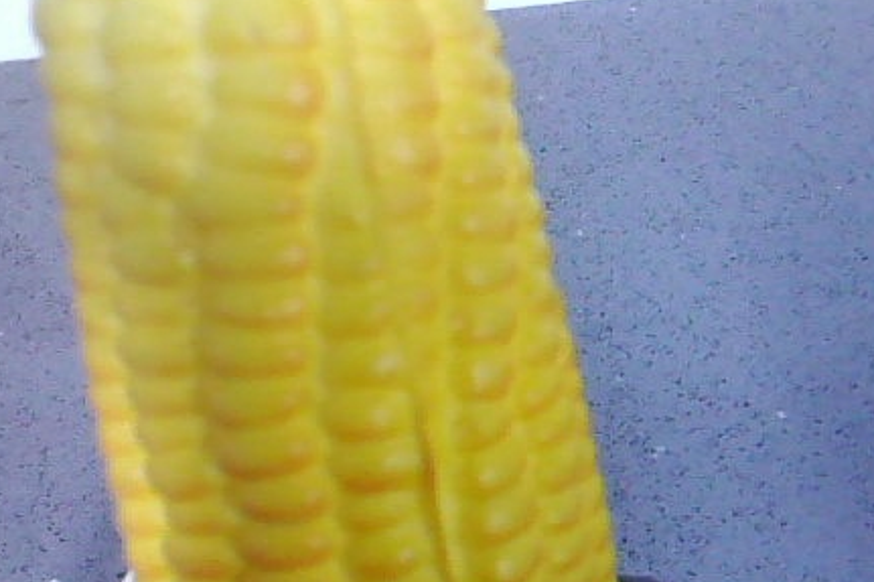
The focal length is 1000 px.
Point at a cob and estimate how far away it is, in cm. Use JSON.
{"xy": [337, 386], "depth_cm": 8.3}
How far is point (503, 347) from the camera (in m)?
0.088
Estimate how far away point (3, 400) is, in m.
0.461
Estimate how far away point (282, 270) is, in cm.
8.1
